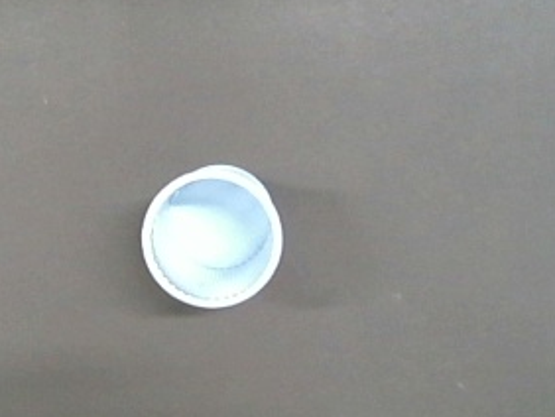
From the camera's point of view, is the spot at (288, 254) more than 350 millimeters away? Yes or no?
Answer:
Yes
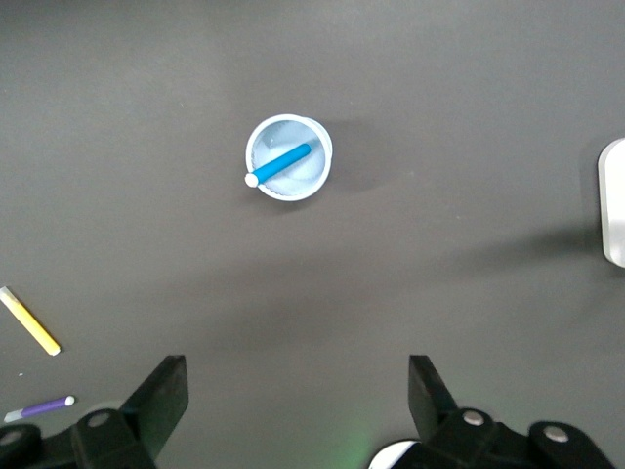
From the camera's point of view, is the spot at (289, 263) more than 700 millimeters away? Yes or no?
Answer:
No
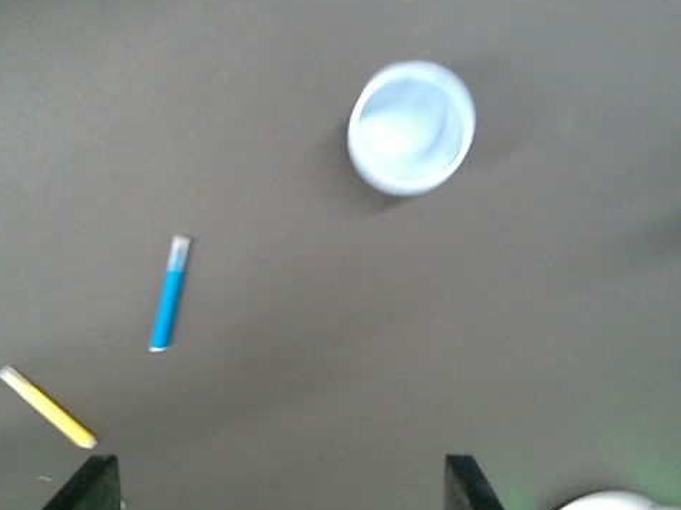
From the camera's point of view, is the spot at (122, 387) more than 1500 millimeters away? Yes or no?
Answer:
No
